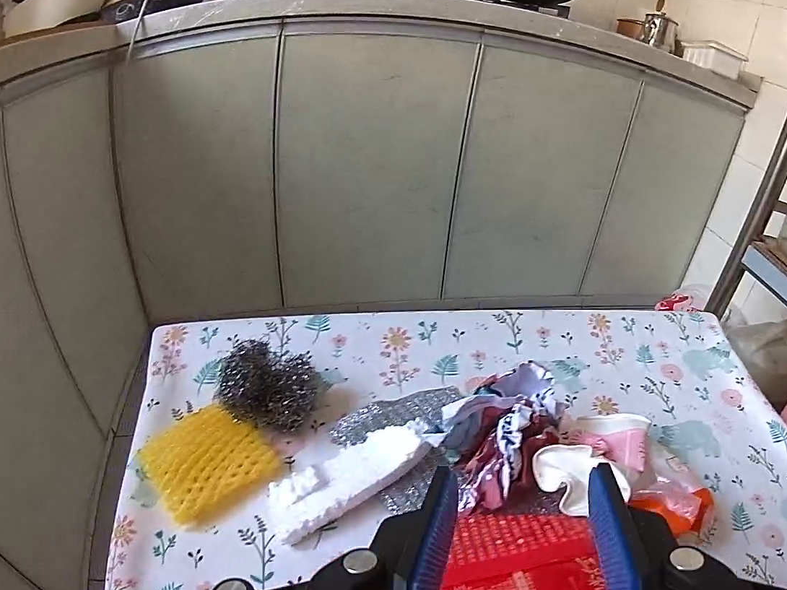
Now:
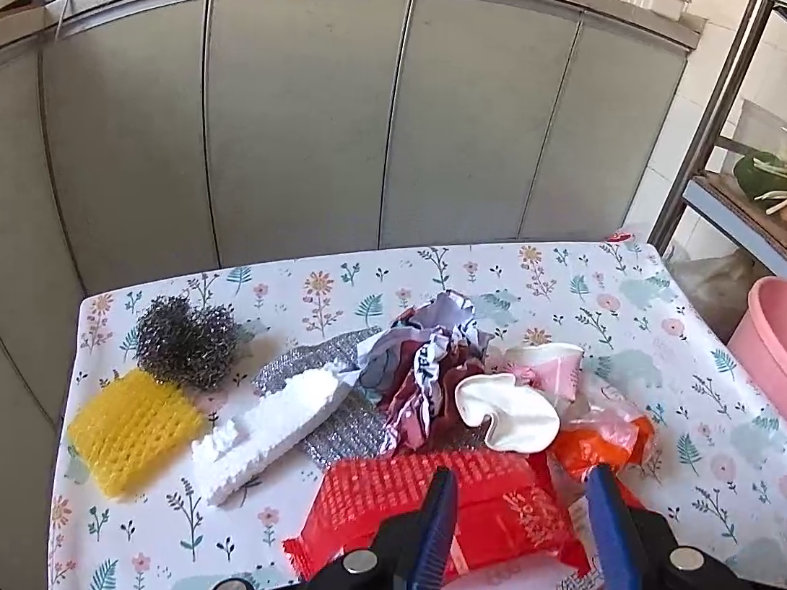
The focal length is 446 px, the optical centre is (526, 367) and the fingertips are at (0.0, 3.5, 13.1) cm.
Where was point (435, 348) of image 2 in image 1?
[519, 419]
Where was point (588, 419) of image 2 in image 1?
[654, 489]
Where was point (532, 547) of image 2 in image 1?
out of view
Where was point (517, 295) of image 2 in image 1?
[586, 363]
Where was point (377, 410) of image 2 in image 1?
[453, 468]
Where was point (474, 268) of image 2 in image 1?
[546, 334]
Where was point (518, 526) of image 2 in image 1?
[588, 586]
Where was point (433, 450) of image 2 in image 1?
[510, 512]
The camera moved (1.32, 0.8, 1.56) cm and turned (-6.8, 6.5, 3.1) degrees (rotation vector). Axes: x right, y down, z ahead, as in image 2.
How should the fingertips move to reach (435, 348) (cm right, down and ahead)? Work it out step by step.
In image 1: (519, 419)
Lens distortion: small
With the camera's turn undone = (519, 419) rotated by (6.8, -6.5, -3.1) degrees = (470, 368)
Shift in x = 470 - 435 = 35 px
Pixels from centre = 470 - 526 = -56 px
Depth = (focal length · move right - pixels from centre · move ahead) / shift = (446 · 1.32 - (-56) · 1.56) / 35 = (588.72 - (-87.36)) / 35 = 676.08 / 35 = 19.3 cm
Right of the camera = (x - centre x) · depth / focal length = (435 - 526) · 19.3 / 446 = -3.9 cm
Down from the camera = (y - centre y) · depth / focal length = (348 - 367) · 19.3 / 446 = -0.8 cm
Offset = (right, down, depth) - fingertips = (-3.9, -0.8, 19.3) - (0.0, 3.5, 13.1) = (-3.9, -4.3, 6.2) cm
Between the fingers? no
